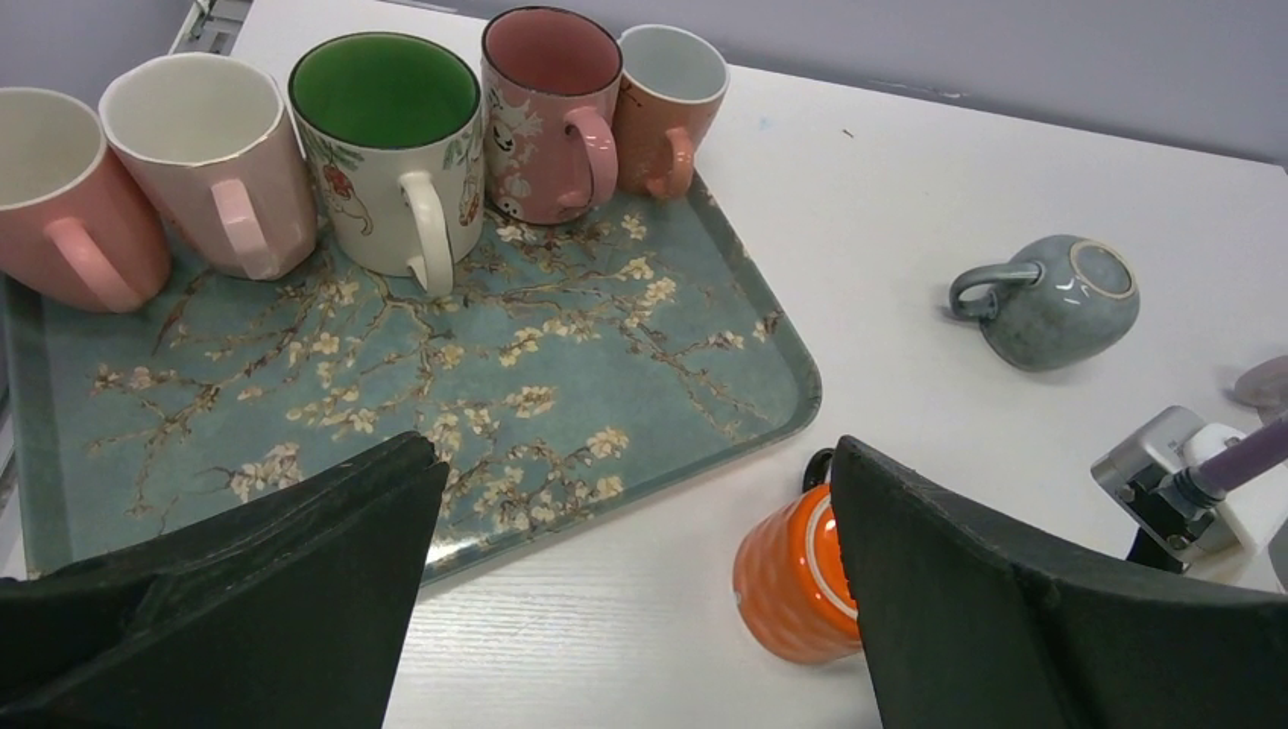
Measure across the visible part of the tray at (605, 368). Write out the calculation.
Real size ≈ 45.6 cm
Edge pixels: (17, 447), (805, 350)
Size in pixels = √((805 − 17)² + (447 − 350)²) = 794 px
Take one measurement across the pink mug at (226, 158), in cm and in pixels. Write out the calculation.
Real size ≈ 8.4 cm
Edge pixels: (157, 206), (288, 116)
Size in pixels = √((288 − 157)² + (206 − 116)²) = 159 px
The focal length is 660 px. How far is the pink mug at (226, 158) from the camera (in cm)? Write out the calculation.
Distance from the camera = focal length × real size ÷ size in pixels = 660 × 8.4 ÷ 159 = 34.9 cm
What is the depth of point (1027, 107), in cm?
70.3
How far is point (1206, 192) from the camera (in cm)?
70.5
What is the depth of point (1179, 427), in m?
0.219
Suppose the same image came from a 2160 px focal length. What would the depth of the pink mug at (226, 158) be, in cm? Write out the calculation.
Distance from the camera = focal length × real size ÷ size in pixels = 2160 × 8.4 ÷ 159 = 114.1 cm
